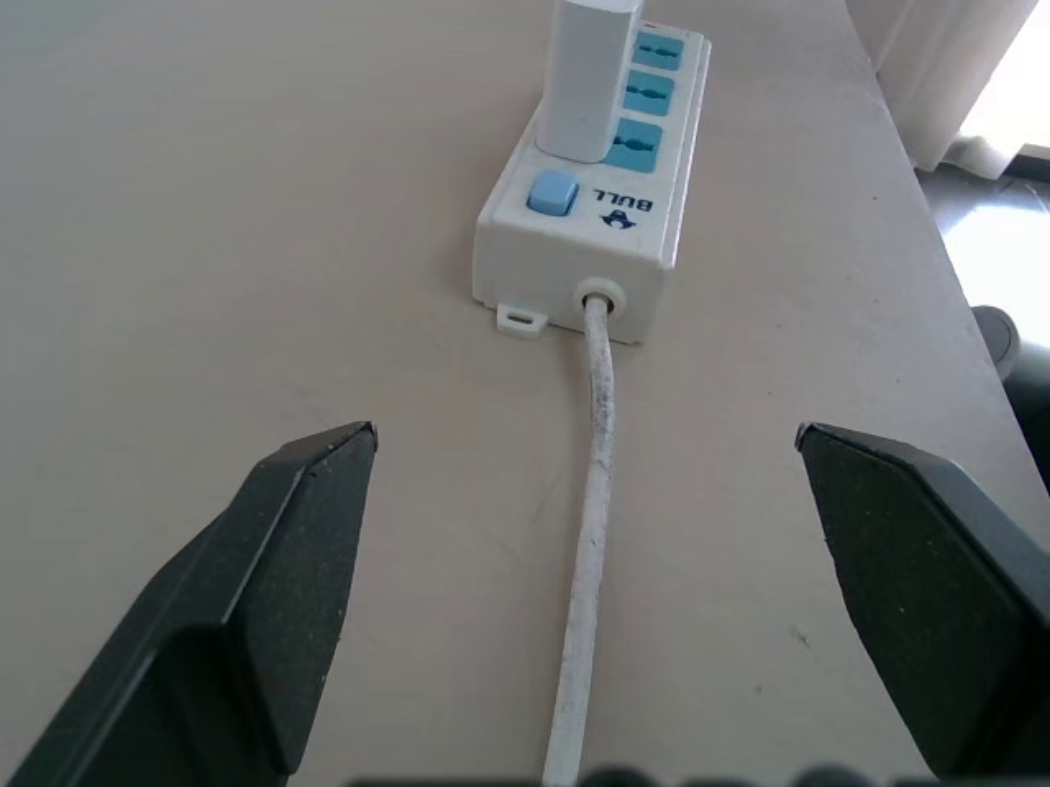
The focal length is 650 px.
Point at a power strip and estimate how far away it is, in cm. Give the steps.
Location: (570, 230)
Endpoints: (506, 166), (684, 196)
Apparent size = √((684 - 506)² + (196 - 166)²) = 181 px
Real size ≈ 5.5 cm
Depth = focal length × real size / apparent size = 650 × 5.5 / 181 = 19.8 cm
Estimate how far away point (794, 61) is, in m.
0.35
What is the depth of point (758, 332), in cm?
21.2
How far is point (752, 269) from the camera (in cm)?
23.2
